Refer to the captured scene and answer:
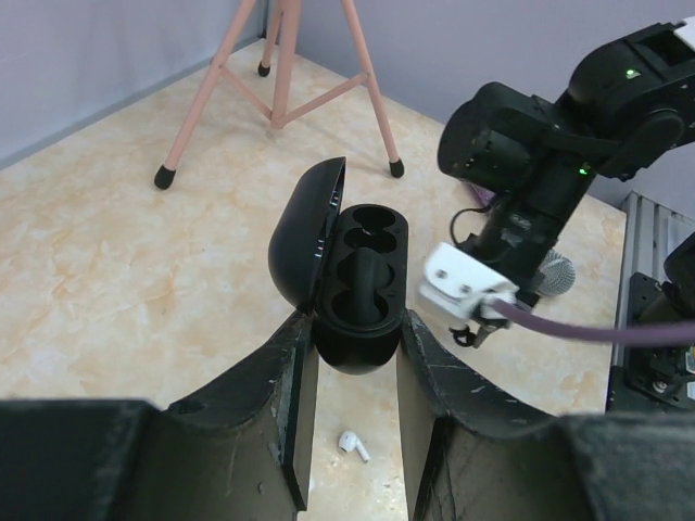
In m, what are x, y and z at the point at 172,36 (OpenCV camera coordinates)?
(-0.268, -0.343, 0.716)

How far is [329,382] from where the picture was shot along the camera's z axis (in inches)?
17.52

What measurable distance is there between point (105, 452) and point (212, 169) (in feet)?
1.985

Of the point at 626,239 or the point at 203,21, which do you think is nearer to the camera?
the point at 626,239

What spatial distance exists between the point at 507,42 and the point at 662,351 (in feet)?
1.652

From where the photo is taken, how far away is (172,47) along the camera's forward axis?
726mm

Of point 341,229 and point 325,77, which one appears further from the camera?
point 325,77

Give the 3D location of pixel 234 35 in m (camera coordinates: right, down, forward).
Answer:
(-0.120, -0.239, 0.498)

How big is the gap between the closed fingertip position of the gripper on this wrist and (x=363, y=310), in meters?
0.031

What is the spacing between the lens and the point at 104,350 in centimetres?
41.9

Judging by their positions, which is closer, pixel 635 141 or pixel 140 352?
pixel 635 141

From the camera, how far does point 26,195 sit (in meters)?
0.512

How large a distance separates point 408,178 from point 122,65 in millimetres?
435

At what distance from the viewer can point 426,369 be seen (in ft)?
0.306

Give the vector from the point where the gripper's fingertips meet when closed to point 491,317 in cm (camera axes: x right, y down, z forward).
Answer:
(9.8, 2.1, 17.8)

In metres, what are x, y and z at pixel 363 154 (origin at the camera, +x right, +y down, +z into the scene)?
(0.024, -0.157, 0.695)

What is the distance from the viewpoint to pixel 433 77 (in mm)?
822

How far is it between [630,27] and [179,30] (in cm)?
66.3

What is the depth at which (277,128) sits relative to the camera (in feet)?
2.126

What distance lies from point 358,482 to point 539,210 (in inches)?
10.37

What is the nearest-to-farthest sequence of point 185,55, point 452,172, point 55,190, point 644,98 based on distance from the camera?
point 644,98, point 452,172, point 55,190, point 185,55

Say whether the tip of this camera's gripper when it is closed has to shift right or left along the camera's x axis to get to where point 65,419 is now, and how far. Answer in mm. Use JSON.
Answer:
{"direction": "left", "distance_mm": 23}

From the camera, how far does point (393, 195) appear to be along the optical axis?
25.52 inches

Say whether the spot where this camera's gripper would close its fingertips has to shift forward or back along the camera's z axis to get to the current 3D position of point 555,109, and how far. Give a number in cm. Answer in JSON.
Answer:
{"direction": "forward", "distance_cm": 18.3}

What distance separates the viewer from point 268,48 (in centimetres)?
72.2

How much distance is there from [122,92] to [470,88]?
55.6cm

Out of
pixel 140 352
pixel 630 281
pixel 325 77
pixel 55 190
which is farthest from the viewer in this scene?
pixel 325 77
